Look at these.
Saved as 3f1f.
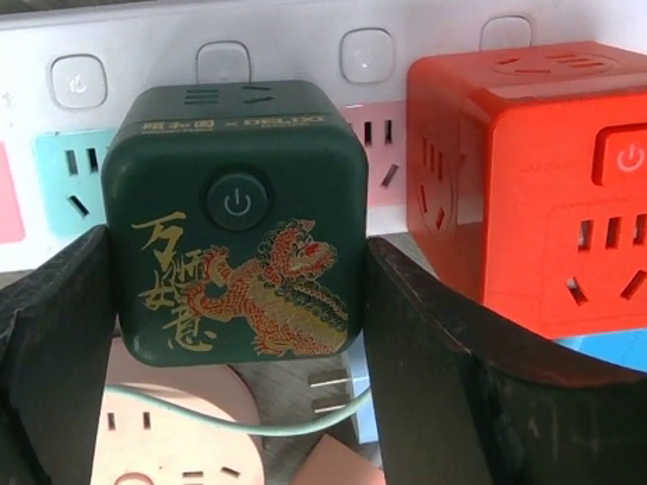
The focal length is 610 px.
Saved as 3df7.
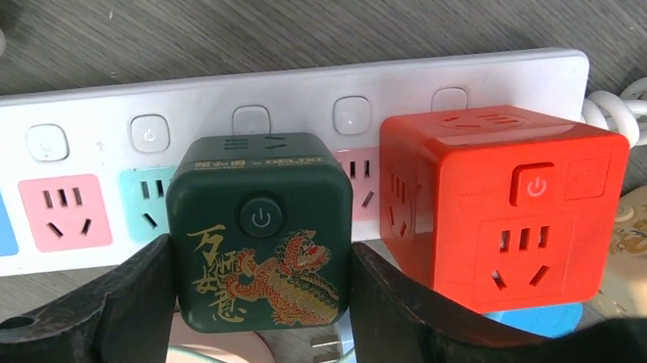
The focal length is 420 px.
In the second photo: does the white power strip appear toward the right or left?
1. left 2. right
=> 1
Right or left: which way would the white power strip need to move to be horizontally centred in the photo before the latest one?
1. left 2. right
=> 2
